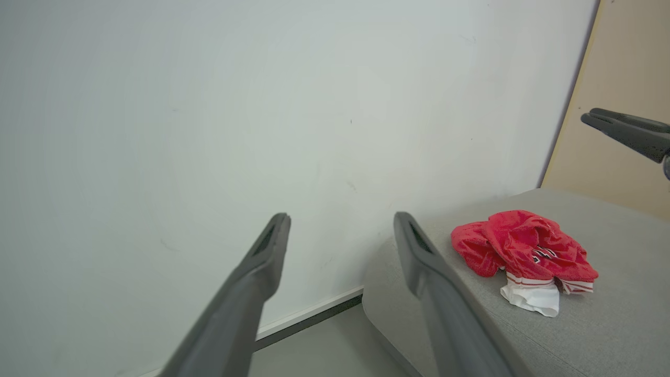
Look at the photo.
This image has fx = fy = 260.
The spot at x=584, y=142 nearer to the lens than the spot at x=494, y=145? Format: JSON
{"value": false}
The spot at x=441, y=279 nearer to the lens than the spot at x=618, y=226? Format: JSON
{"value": true}
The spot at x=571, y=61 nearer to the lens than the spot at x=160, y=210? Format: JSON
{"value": false}
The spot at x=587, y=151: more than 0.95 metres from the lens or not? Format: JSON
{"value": true}
